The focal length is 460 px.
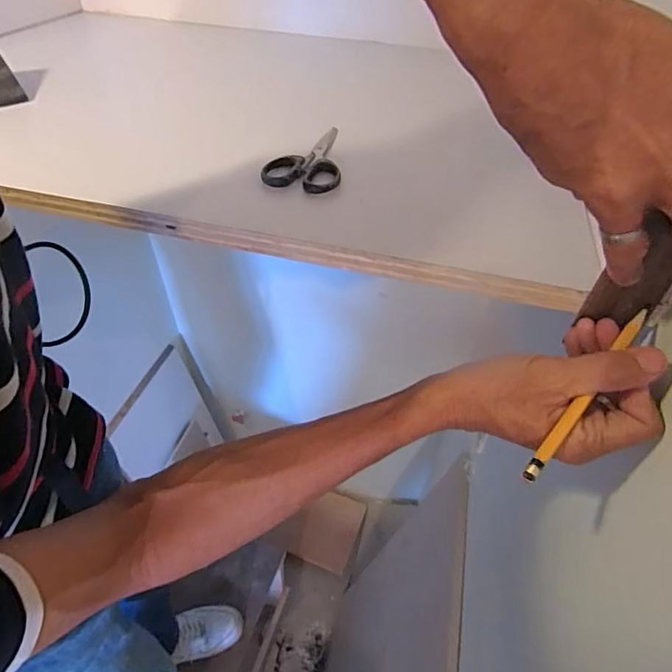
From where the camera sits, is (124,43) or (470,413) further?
(124,43)

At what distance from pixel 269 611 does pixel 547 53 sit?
160.9 cm

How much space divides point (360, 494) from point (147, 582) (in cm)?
150.1

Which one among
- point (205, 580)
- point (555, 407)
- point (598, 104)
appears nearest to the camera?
point (598, 104)

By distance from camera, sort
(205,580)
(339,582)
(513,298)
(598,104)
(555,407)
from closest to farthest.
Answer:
(598,104)
(555,407)
(513,298)
(205,580)
(339,582)

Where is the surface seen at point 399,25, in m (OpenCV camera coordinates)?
(0.093, -0.451, 0.664)

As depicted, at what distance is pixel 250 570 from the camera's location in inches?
46.06

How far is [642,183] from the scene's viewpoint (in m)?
0.20

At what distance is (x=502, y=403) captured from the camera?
0.919 ft

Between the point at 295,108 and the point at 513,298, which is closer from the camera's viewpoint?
the point at 513,298

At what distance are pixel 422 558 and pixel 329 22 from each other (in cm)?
140.9

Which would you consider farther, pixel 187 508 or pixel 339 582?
pixel 339 582

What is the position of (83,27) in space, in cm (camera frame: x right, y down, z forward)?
(-42.1, -51.4, 76.2)

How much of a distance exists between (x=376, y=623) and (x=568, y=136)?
138.5 cm

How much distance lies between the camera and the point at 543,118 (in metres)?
0.21

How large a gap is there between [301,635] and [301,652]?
4.4 cm

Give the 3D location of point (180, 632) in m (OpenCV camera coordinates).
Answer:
(-0.345, 0.659, 1.015)

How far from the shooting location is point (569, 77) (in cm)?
19.6

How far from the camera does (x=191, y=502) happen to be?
1.030 feet

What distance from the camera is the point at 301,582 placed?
1.51 metres

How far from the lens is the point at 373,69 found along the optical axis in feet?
2.40

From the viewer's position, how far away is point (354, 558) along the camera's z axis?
4.983 feet

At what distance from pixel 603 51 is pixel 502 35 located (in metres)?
0.04
